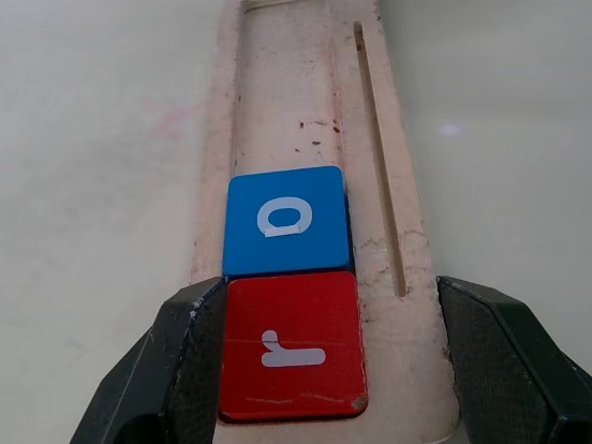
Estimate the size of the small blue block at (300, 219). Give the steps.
Real span ≈ 3.2 cm
Endpoints: (225, 225), (345, 216)
Span in the image = √((345 - 225)² + (225 - 216)²) = 120 px
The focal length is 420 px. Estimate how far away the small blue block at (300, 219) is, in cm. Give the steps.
Distance from the camera = focal length · real span / span in the image = 420 · 3.2 / 120 = 11.2 cm
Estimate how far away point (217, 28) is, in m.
0.163
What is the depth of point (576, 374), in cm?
6.4
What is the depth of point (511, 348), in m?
0.070
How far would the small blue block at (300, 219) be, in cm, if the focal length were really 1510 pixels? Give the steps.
Distance from the camera = focal length · real span / span in the image = 1510 · 3.2 / 120 = 40.3 cm
